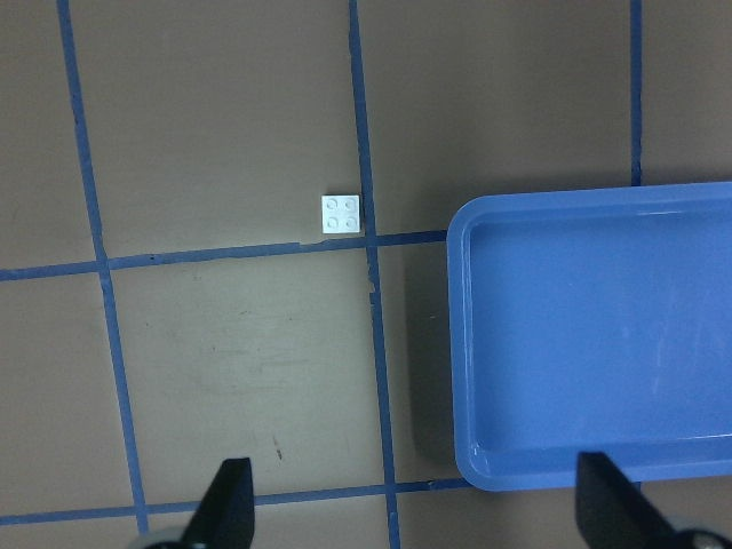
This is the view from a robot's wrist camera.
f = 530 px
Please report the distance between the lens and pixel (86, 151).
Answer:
Looks like 46.1 centimeters.
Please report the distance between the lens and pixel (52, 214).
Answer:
Looks like 46.8 centimeters.
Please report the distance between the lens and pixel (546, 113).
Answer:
Looks like 46.3 centimeters.
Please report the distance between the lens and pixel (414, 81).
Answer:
Looks like 45.7 centimeters.
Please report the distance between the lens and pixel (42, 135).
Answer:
Looks like 45.8 centimeters.
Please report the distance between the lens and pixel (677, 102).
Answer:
Looks like 46.4 centimeters.
